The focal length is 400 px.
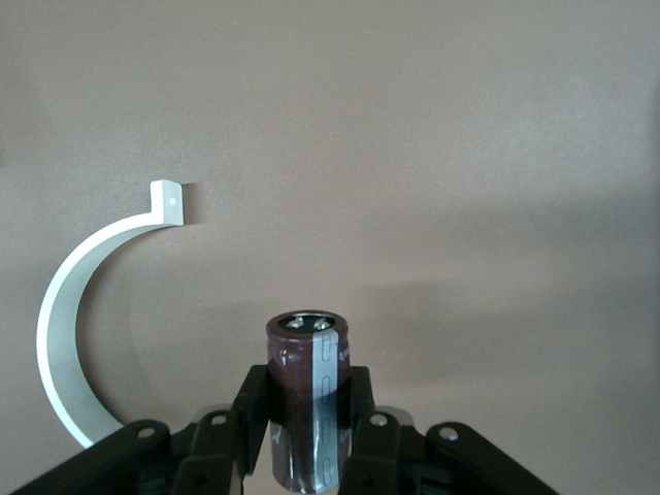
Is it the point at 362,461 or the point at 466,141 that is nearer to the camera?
the point at 362,461

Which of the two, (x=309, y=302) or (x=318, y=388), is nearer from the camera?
(x=318, y=388)

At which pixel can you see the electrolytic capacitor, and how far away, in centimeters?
(306, 396), 13.3 centimeters

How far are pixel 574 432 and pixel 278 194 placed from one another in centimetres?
23.9

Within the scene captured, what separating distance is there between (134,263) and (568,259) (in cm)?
26.9

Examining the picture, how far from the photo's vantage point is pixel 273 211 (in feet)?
0.804

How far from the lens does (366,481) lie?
0.280 feet

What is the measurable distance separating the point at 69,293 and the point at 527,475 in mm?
256

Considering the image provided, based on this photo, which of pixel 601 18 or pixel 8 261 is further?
pixel 8 261

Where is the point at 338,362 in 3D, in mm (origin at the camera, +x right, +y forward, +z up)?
(2, 137, -38)

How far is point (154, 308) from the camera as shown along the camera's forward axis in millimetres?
255

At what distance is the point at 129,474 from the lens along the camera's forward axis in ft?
0.326

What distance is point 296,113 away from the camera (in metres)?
0.238

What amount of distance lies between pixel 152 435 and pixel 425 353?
17.8cm

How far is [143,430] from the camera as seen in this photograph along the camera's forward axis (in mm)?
109

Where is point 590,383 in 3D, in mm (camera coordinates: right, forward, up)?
(160, 247, -82)

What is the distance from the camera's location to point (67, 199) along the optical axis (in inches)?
9.86

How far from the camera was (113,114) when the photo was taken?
24.4 centimetres
